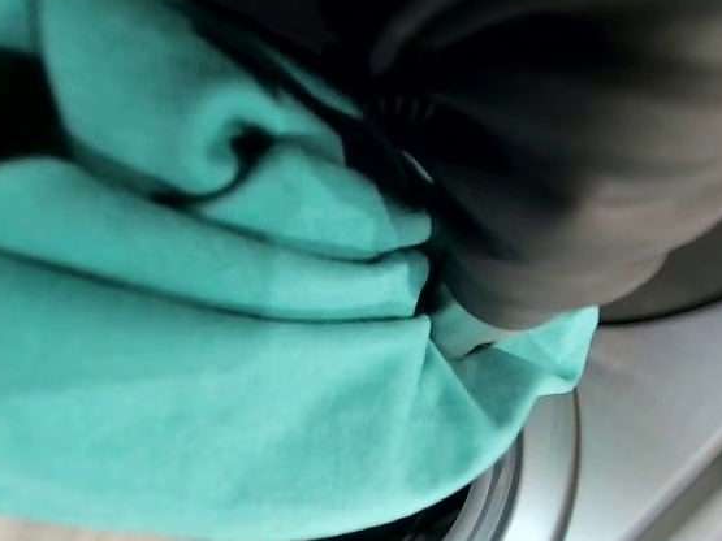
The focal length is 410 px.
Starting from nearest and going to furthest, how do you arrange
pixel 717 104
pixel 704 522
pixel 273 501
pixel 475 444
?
pixel 717 104 < pixel 273 501 < pixel 475 444 < pixel 704 522

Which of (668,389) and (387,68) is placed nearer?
(387,68)

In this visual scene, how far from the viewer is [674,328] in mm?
274

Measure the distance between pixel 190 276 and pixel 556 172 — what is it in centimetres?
5.8

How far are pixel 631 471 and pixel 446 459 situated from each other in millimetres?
251

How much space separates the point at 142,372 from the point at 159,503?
2.0 centimetres

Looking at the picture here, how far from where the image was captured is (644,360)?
27.7 cm

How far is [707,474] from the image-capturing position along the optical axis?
0.242 metres

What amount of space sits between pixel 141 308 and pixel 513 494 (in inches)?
12.72

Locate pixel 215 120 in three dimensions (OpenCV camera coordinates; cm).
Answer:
(-2.2, -2.3, 6.6)

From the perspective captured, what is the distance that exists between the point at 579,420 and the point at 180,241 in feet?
1.028

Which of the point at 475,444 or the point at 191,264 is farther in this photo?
the point at 475,444

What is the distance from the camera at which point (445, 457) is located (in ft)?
0.306

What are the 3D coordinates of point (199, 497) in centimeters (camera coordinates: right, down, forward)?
(-2.6, 3.7, 6.4)

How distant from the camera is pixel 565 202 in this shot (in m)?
0.066

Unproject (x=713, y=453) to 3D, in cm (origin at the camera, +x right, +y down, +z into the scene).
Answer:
(22.4, 11.6, 24.4)

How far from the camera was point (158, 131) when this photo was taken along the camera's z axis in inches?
2.46

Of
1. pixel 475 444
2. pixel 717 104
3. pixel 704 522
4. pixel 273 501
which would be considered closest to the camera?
pixel 717 104

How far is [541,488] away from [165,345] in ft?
1.031

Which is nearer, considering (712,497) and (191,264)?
(191,264)

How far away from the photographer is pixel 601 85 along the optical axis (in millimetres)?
49

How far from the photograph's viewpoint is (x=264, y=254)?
0.070 meters

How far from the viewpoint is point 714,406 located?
250mm
